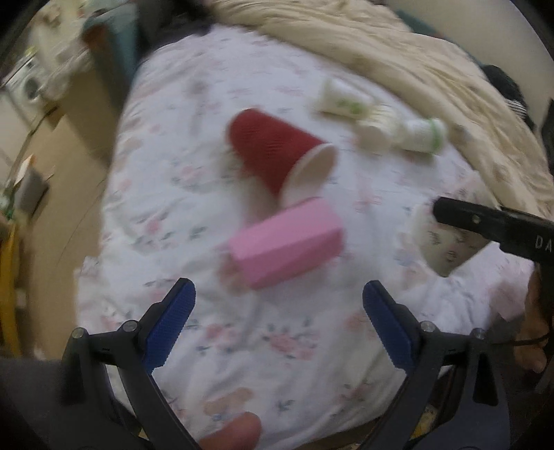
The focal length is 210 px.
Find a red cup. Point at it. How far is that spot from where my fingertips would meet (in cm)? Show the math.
Where the fingertips would meet: at (277, 277), depth ≈ 13.1 cm
Red cup: at (293, 161), depth ≈ 18.6 cm
Forward = object depth - fingertip depth = 18.6 - 13.1 = 5.5 cm
Right of the fingertips ≈ 1.4 cm
Down from the fingertips ≈ -8.9 cm
Distance = √(forward² + right² + down²) = √(5.5² + 1.4² + (-8.9)²) = 10.6 cm
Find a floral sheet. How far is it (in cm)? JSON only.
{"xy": [295, 353], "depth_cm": 17.7}
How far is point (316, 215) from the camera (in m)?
0.187
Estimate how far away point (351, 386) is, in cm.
15.7
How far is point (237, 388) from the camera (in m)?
0.155
